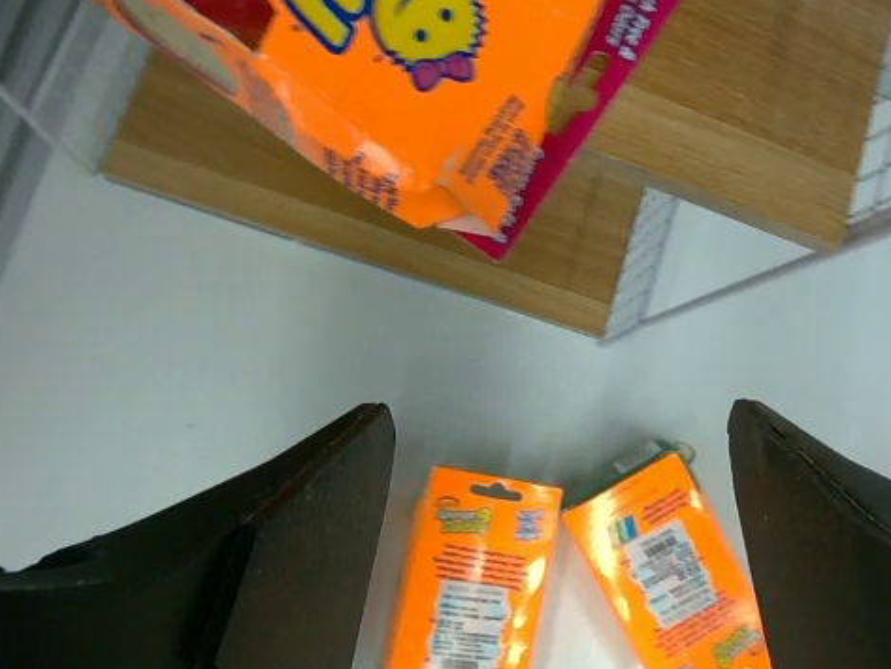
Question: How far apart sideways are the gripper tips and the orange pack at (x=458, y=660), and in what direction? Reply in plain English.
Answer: For the fingers to line up with the orange pack at (x=458, y=660), the hand should shift 48 mm to the left.

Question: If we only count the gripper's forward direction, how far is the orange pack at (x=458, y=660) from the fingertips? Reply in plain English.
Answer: Measured along the approach axis, the fingertips are short of the orange pack at (x=458, y=660) by 24 mm.

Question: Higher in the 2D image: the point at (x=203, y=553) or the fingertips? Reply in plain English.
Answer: In the 2D image, the fingertips appear higher than the point at (x=203, y=553).

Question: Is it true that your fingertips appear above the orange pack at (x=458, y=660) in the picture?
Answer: Yes.

